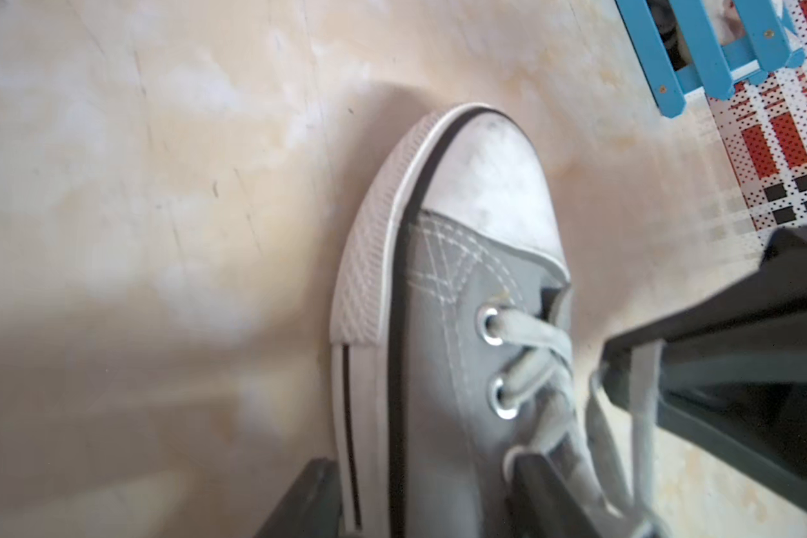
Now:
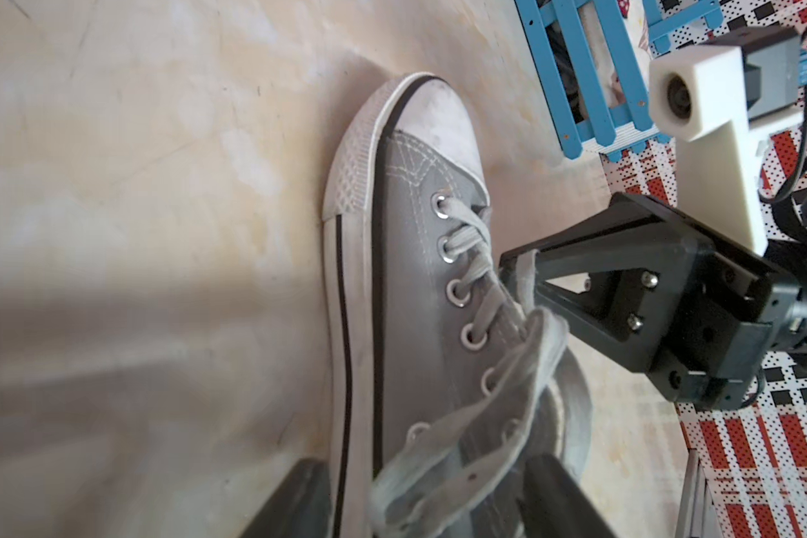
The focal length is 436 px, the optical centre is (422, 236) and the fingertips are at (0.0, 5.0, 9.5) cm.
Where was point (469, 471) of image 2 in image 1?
out of view
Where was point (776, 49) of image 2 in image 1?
out of view
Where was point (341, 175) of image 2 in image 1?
[349, 284]
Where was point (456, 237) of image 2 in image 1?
[516, 374]
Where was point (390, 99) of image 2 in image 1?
[415, 158]
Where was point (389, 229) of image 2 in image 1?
[411, 379]
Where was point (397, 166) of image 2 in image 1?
[422, 273]
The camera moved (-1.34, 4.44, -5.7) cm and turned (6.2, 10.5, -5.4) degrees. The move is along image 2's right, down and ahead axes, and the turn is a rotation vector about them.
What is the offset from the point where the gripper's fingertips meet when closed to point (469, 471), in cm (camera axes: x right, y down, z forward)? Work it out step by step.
In image 1: out of view, so can't triangulate
Depth by eye ≈ 11.0 cm
Right of the camera ≈ 1.2 cm
Down from the camera ≈ 5.6 cm
From the fingertips = (right, down, depth) - fingertips = (1.2, 5.6, 11.0) - (0.0, 5.0, 9.5) = (1.2, 0.6, 1.5) cm
Between the fingers? maybe
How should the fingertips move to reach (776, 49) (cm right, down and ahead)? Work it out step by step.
In image 1: out of view, so can't triangulate
Depth by eye ≈ 16.7 cm
Right of the camera ≈ 13.6 cm
Down from the camera ≈ -6.7 cm
From the fingertips = (right, down, depth) - fingertips = (13.6, -6.7, 16.7) - (0.0, 5.0, 9.5) = (13.6, -11.7, 7.2) cm
Between the fingers? no
